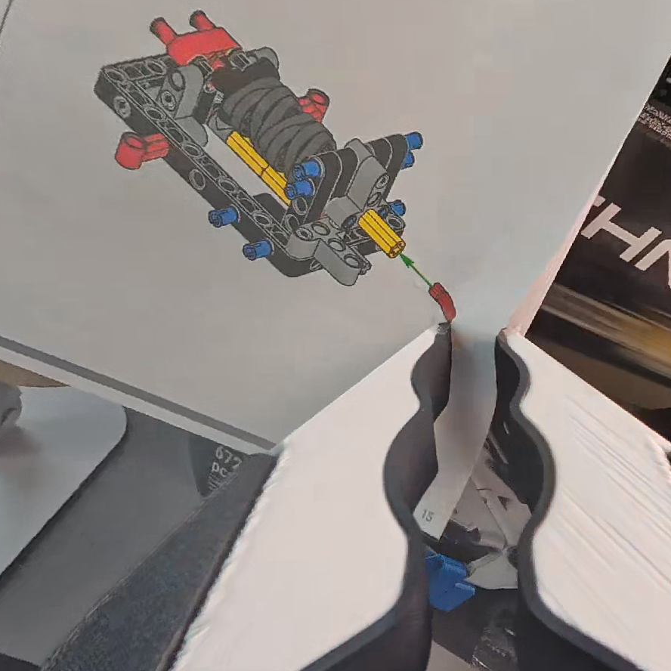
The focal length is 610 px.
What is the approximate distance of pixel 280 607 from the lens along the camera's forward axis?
0.072m

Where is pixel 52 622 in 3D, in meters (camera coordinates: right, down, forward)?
(-0.113, 0.124, 0.282)

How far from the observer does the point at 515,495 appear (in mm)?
230

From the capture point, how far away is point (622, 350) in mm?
183

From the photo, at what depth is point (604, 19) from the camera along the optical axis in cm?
13.2

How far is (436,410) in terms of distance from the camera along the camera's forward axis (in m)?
0.125

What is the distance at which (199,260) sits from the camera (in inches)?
6.12

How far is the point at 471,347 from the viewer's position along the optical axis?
0.148m

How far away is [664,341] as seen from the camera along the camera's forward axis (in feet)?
0.573

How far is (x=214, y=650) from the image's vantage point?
0.068 m

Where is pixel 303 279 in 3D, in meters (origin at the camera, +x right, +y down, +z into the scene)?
(-0.005, -0.012, 0.153)
